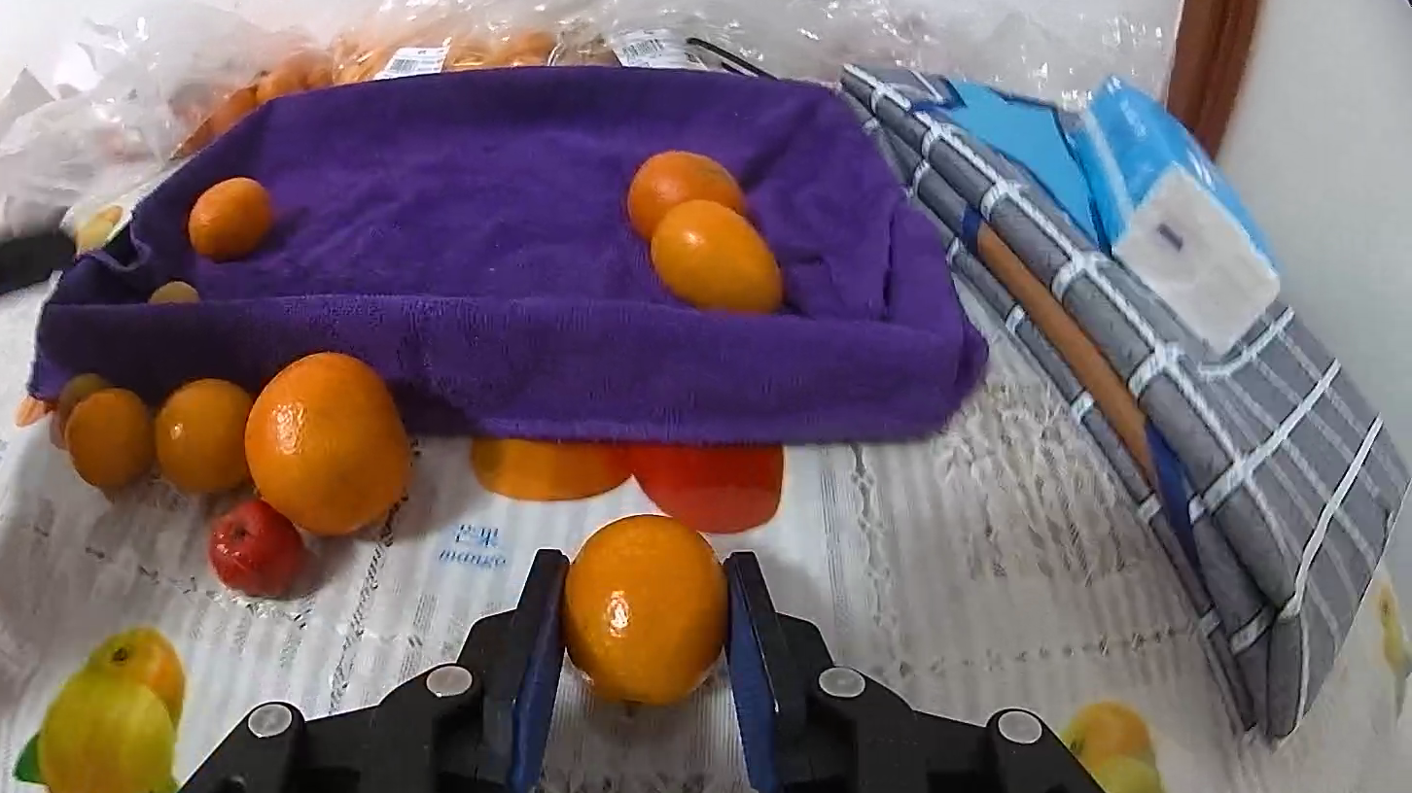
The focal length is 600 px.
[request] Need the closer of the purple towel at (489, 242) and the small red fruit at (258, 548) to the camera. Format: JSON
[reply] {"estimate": "small red fruit"}
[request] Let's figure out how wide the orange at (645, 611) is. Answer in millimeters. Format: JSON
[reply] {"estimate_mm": 28}
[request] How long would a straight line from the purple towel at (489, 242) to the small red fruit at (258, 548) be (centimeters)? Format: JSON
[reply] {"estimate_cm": 14.0}
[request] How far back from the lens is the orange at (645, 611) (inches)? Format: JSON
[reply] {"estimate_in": 3.7}
